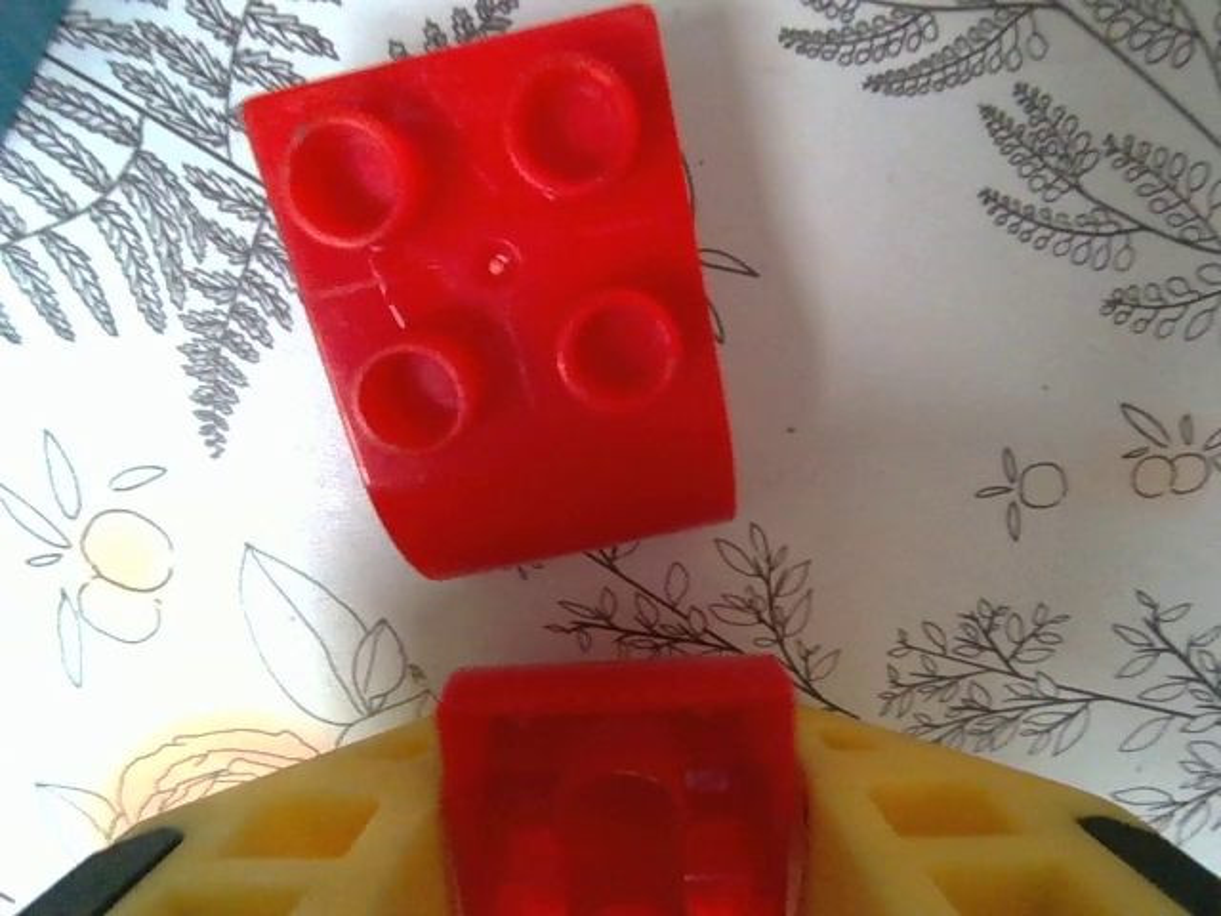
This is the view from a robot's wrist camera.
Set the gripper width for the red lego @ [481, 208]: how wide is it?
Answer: 3.0 centimetres.
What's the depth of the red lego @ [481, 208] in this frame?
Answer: 5.7 centimetres.
